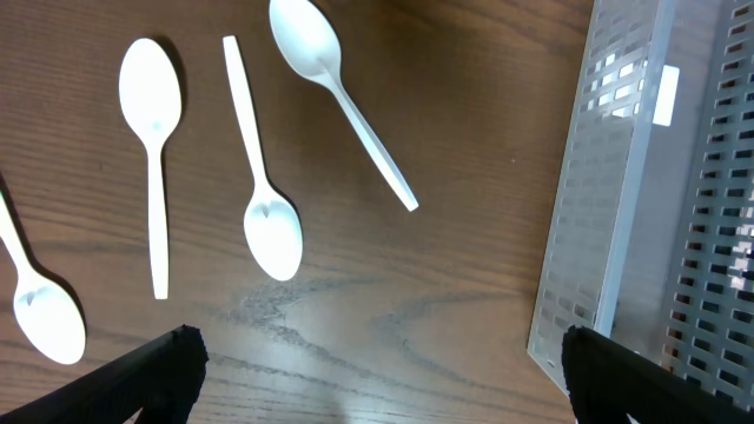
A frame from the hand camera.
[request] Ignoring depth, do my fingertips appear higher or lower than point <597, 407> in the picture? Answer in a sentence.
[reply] The fingertips are higher in the picture.
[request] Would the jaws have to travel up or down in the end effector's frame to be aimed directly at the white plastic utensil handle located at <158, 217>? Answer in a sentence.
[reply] In the gripper's frame, the vertical direction toward the white plastic utensil handle located at <158, 217> is down.
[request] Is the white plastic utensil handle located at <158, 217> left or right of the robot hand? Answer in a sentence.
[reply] For the white plastic utensil handle located at <158, 217>, it's left.
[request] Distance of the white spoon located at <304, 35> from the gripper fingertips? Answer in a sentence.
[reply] That's about 23 cm.
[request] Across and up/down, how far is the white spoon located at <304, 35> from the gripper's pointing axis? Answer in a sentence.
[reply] To center the white spoon located at <304, 35> on the tool axis, the gripper moves 5 cm to the left and 7 cm up.
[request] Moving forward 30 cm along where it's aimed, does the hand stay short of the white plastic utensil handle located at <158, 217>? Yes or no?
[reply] no
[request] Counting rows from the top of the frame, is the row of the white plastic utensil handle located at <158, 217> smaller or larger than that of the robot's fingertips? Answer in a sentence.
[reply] The row number is smaller for the white plastic utensil handle located at <158, 217>.
